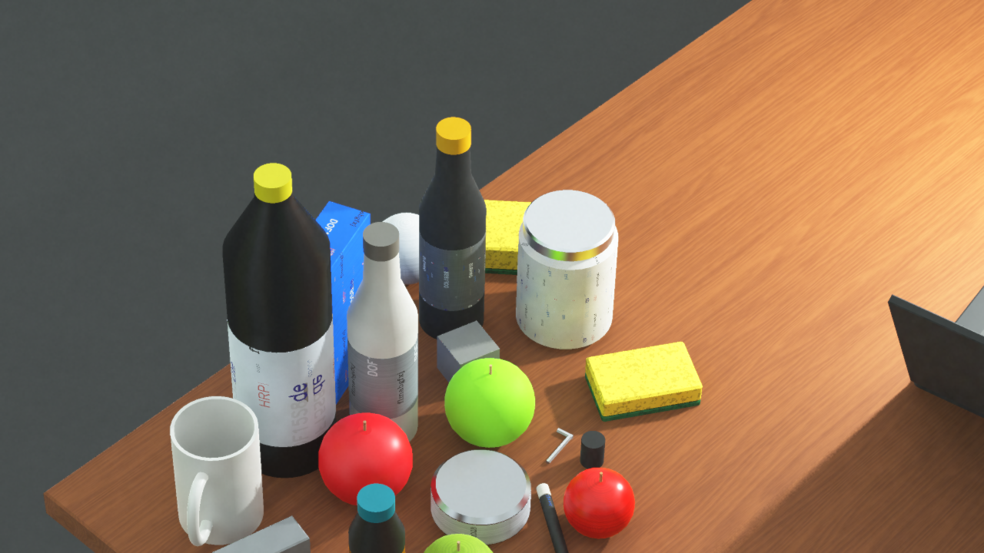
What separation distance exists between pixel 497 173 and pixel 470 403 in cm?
153.8

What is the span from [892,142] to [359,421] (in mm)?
693

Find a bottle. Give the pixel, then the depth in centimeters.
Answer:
[451, 236], 223.0 centimeters

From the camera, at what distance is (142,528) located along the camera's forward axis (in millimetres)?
2153

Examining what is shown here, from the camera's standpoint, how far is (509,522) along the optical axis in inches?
83.95

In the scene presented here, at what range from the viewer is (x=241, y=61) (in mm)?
3872

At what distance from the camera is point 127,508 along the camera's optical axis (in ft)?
7.117

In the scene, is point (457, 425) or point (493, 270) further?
point (493, 270)

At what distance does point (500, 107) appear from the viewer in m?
3.805

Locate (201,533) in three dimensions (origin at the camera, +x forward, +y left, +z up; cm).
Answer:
(210.9, 24.2, -21.4)

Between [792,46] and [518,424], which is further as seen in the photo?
[792,46]

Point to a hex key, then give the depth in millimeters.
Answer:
[561, 445], 2226 millimeters

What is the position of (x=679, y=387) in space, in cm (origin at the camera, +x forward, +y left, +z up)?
(225.0, -16.6, -9.9)

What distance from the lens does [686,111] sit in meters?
2.564

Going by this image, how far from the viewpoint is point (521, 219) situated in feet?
7.854

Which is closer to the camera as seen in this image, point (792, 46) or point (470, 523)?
point (470, 523)

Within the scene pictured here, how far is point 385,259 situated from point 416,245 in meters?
0.246

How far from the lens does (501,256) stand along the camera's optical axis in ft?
7.775

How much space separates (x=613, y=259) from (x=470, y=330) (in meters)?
0.143
